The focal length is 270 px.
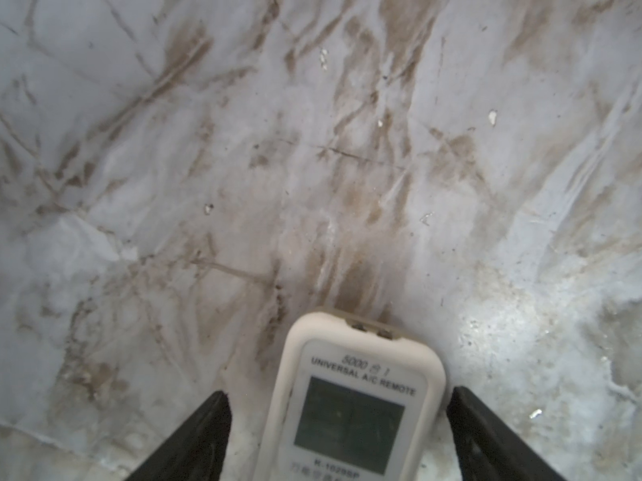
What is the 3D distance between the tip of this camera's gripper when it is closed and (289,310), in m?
0.036

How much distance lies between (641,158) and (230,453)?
15.9cm

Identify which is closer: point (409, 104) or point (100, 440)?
point (409, 104)

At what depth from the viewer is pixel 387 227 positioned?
0.311 ft

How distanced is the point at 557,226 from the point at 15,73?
7.98 inches

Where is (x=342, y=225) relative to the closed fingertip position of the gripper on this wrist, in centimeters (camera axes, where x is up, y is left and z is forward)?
(6.0, -0.2, 0.6)

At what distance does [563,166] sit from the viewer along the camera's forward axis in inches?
3.32

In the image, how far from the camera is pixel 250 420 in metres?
0.109

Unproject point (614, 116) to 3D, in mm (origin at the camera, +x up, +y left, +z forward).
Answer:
(37, -93, 81)

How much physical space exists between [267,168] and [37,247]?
10.0 cm

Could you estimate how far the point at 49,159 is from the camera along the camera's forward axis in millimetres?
114

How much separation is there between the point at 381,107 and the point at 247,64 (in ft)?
0.160

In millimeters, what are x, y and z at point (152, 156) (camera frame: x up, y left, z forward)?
(29, 62, 107)

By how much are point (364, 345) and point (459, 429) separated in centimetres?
3.9

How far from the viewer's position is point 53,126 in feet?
0.368

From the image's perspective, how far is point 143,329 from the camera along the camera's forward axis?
113mm

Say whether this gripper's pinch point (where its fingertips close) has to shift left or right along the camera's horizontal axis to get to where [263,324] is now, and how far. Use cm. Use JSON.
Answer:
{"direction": "left", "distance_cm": 2.8}

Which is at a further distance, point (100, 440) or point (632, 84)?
point (100, 440)

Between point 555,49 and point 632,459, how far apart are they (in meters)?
0.136

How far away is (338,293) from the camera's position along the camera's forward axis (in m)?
0.100

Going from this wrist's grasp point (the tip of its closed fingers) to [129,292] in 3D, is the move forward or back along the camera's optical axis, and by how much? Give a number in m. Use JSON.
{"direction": "forward", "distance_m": 0.022}

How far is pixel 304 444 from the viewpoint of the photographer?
86mm

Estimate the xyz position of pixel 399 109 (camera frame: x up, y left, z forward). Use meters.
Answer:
(0.041, -0.027, 0.091)

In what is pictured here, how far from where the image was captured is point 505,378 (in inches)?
3.63

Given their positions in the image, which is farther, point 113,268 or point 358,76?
point 113,268
